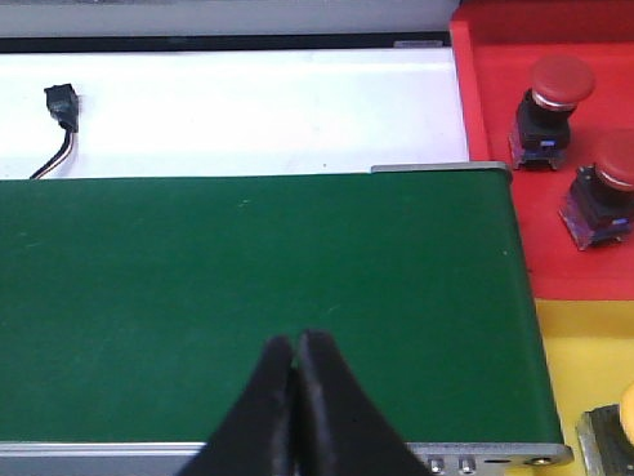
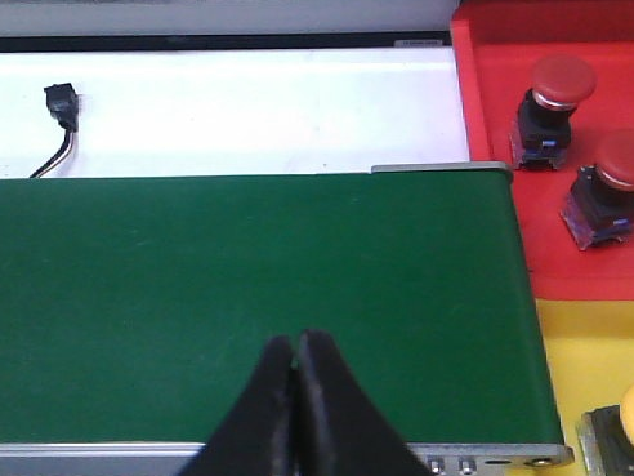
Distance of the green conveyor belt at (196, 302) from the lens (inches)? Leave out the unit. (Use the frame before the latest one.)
12.7
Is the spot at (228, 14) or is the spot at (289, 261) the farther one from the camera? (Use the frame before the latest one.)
spot at (228, 14)
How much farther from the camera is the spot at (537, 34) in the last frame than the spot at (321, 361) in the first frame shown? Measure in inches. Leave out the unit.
15.5
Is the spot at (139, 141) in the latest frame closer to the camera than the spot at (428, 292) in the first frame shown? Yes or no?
No.
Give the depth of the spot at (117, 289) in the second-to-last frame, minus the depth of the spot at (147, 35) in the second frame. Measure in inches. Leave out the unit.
-7.4
